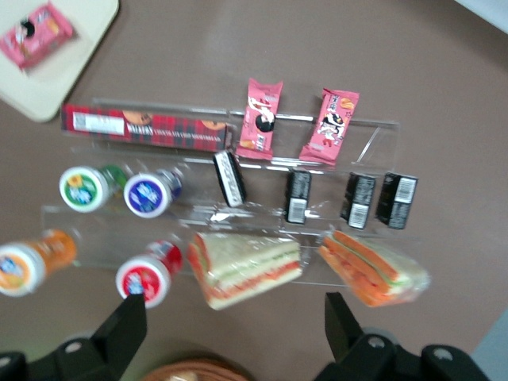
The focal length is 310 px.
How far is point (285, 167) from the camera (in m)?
0.540
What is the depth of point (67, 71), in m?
0.525
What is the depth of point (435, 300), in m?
0.576
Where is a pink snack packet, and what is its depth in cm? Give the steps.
Position in the image: (263, 97)
Opposite edges: (253, 158), (264, 84)
Span in pixels = √((264 − 253)² + (158 − 84)²) = 75 px
True span ≈ 11.5 cm
Depth = focal length × true span ÷ span in pixels = 310 × 11.5 ÷ 75 = 47.5 cm
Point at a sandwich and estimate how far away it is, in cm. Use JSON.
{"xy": [235, 266], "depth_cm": 32.7}
